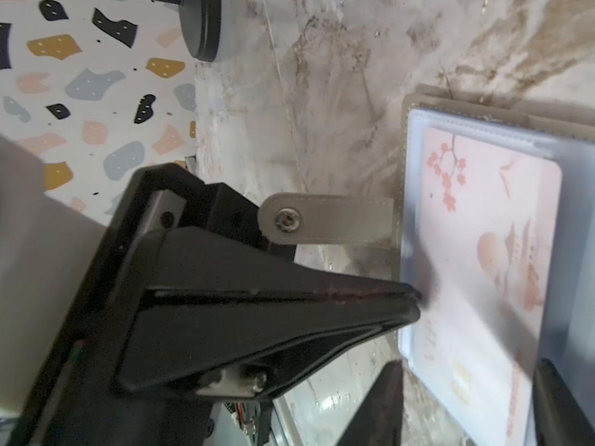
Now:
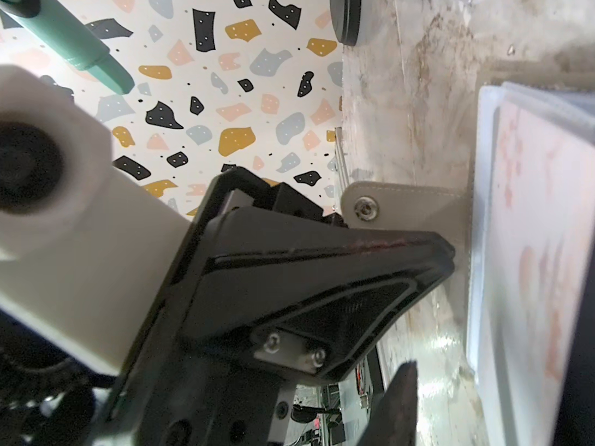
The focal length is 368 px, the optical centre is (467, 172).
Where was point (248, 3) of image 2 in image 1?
[62, 15]
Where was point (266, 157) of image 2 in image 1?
[89, 197]
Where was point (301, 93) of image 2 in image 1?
[138, 119]
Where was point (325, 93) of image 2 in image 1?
[171, 119]
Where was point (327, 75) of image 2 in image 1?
[174, 99]
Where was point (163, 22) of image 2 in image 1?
out of view
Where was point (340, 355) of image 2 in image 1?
moved
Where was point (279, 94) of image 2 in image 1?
[108, 121]
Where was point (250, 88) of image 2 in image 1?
[65, 114]
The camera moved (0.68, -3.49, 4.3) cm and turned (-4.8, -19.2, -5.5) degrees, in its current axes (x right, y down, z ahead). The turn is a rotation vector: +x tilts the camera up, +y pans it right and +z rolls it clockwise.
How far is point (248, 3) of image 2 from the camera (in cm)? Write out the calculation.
Same point in image 1: (62, 15)
Lens distortion: small, but non-square pixels can throw off triangulation
Estimated depth ≈ 48.5 cm
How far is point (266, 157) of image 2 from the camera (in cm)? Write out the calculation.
Same point in image 1: (89, 197)
Lens distortion: small
With the camera's turn undone = (89, 197) rotated by (4.8, 19.2, 5.5) degrees = (283, 141)
Parallax in x = 283 − 266 = 17 px
Pixels from centre = 283 − 467 = -184 px
Depth = (focal length × move right − pixels from centre × move ahead) / parallax = (368 × 0.68 − (-184) × 4.3) / 17 = (250.24 − (-791.2)) / 17 = 1041.44 / 17 = 61.3 cm
